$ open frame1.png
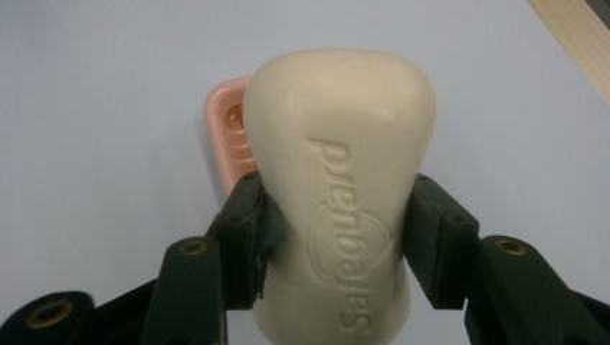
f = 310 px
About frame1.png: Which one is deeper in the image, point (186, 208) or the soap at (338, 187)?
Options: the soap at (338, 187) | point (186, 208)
point (186, 208)
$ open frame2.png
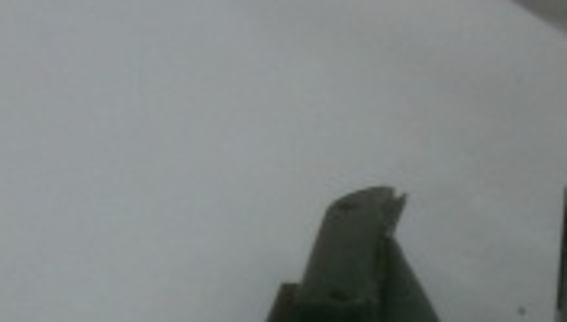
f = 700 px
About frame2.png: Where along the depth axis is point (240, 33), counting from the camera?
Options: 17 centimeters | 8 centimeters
17 centimeters
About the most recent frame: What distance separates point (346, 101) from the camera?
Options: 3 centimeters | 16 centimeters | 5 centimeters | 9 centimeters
16 centimeters
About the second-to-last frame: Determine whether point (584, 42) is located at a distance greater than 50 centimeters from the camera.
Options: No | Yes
No
